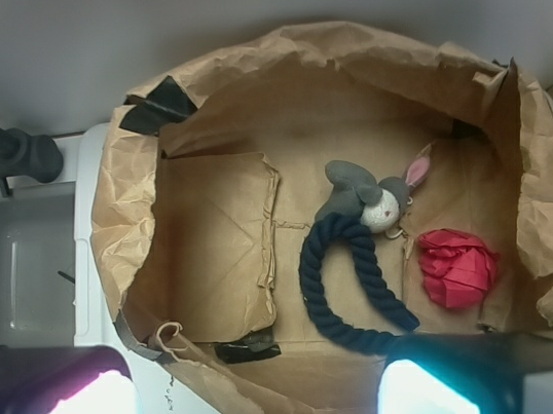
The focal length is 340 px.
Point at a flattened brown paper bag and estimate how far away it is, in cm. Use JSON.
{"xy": [210, 243], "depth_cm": 27.7}
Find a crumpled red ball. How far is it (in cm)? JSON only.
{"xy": [457, 269], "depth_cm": 21.1}
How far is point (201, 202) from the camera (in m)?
0.282
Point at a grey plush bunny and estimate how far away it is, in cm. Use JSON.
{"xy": [369, 193], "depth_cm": 22.4}
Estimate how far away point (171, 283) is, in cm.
27.7
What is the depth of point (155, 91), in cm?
17.8
